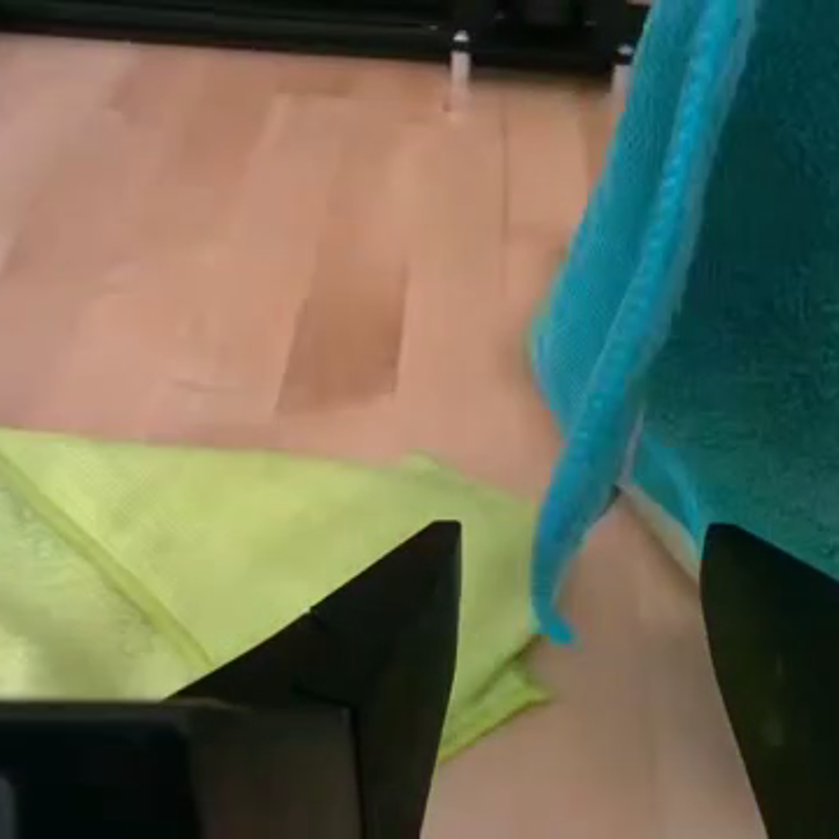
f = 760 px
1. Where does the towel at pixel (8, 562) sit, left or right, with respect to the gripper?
left
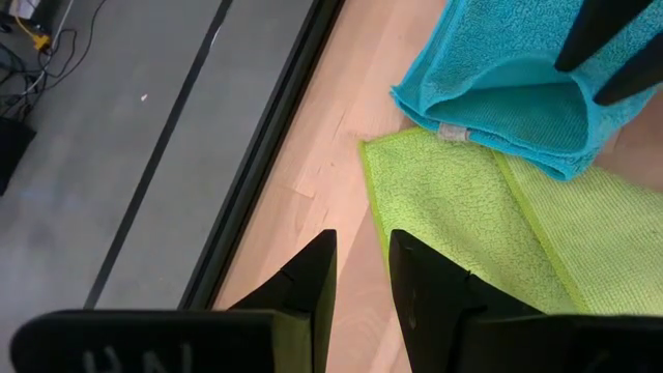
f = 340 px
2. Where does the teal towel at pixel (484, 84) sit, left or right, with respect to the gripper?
right
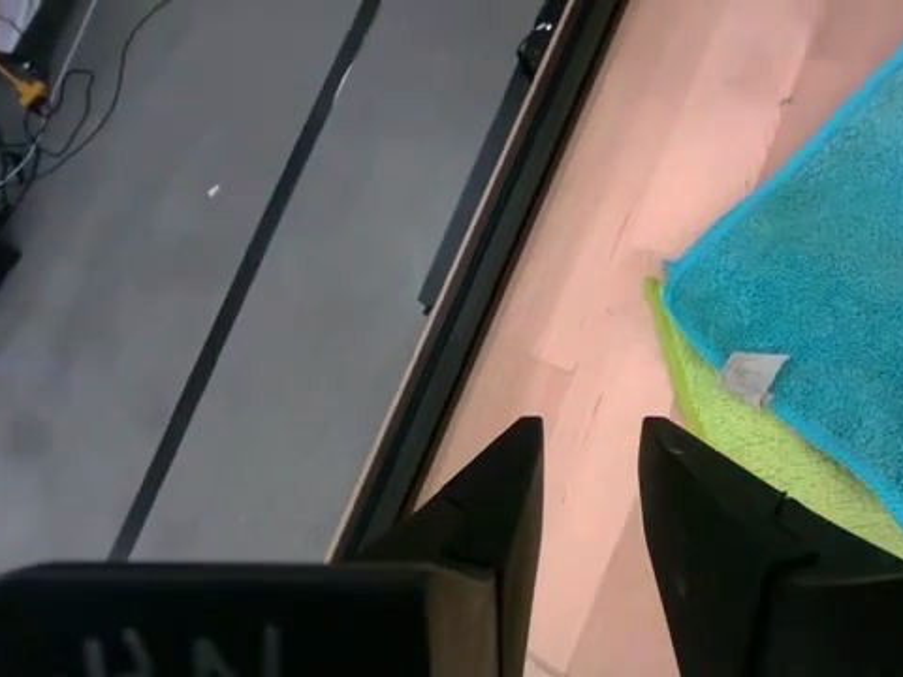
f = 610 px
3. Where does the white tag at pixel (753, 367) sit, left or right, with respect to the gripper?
right
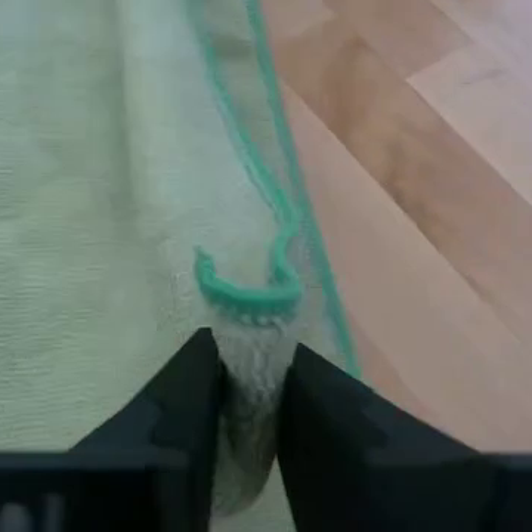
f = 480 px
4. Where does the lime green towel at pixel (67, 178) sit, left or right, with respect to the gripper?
left
